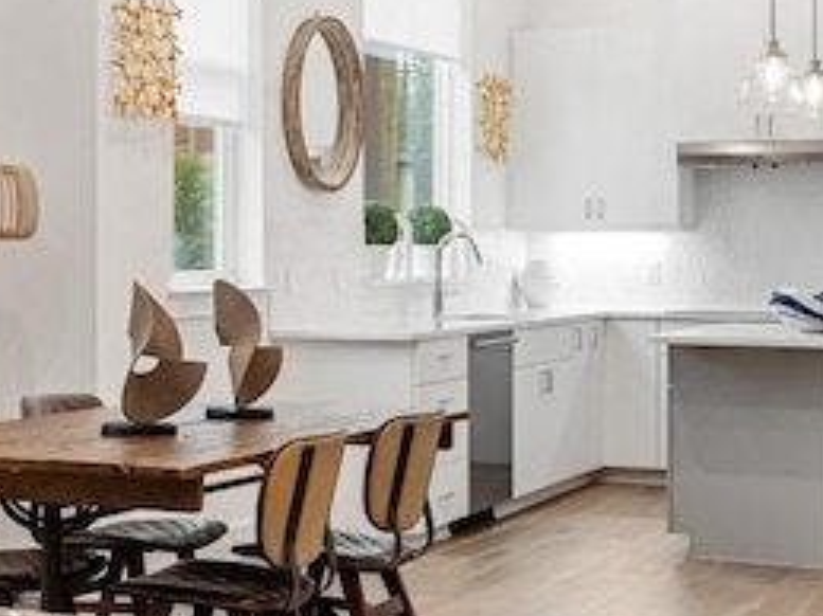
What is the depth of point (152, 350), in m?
4.766
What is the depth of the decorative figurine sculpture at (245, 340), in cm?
508.2
